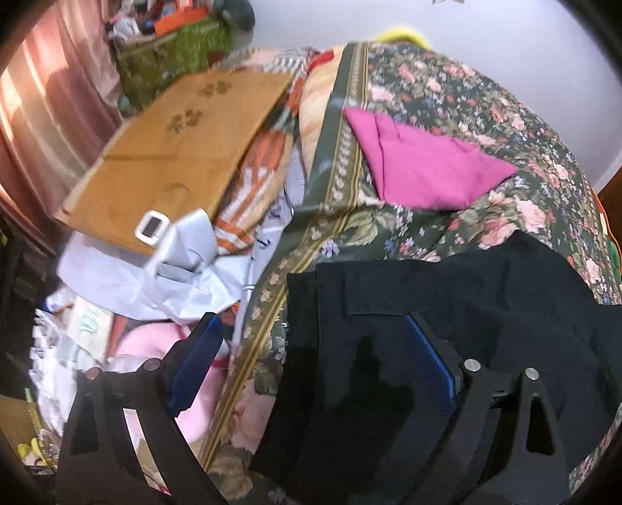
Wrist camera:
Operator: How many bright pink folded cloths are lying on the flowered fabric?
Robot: Just one
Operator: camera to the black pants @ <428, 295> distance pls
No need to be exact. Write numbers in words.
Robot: seventeen centimetres
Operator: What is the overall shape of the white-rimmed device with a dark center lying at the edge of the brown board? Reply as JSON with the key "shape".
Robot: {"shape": "rounded rectangle"}
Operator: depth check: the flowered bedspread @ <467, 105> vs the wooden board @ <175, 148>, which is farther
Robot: the flowered bedspread
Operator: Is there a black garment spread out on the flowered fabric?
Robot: Yes, a black garment is lying on the flowered fabric.
